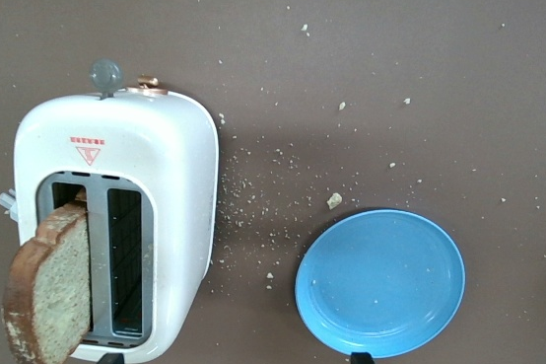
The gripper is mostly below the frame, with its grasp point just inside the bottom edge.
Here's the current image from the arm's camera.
how far till the fingertips are even with the blue plate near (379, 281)
(Unit: inches)
about 11.8 inches

How much more must the gripper move forward for its fingers to be level with the toaster, in inches?
about 4.3 inches

What translation, sideways and vertical only, points the jaws at the toaster, in inches?
left 3.0 inches; up 4.0 inches

teleop check: sideways distance from claw to the slice, in inches?
left 5.2 inches

Is the blue plate located at the right of the gripper, in this picture? Answer yes or no.
yes

Along the approach direction, how far must the gripper still advance to reach the slice, in inches?
about 3.4 inches

